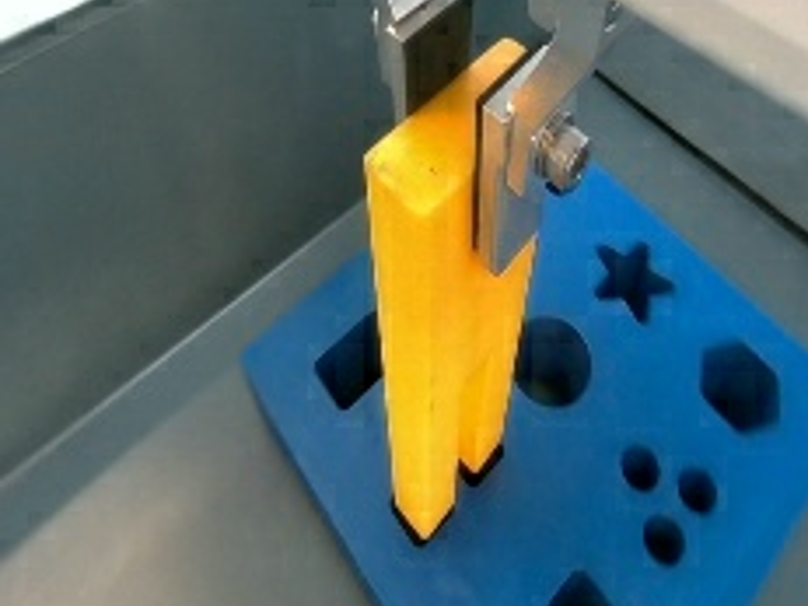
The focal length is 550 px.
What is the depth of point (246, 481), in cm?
30.6
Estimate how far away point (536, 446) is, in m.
0.26
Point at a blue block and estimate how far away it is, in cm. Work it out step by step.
Pixel: (666, 443)
Edge pixels: (370, 590), (787, 339)
Size in pixels = sqrt((787 - 370)^2 + (590 - 339)^2) = 487 px
Actual size ≈ 23.6 cm
Depth = focal length * actual size / size in pixels = 550 * 23.6 / 487 = 26.7 cm
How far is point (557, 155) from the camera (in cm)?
11.0
